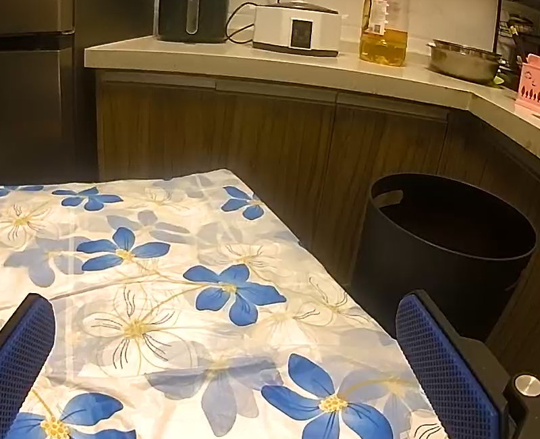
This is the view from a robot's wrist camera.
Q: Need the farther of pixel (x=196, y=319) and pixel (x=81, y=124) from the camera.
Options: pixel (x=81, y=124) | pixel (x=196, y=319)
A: pixel (x=81, y=124)
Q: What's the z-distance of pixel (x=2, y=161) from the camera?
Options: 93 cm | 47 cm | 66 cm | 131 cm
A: 93 cm
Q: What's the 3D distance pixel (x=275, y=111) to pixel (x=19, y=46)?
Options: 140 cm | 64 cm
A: 64 cm
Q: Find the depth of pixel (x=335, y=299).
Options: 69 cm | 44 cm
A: 44 cm
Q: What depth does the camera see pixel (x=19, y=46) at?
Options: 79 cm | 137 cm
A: 79 cm
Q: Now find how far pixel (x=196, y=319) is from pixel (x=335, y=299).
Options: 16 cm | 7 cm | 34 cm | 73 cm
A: 16 cm
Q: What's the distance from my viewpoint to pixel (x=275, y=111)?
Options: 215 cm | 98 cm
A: 98 cm
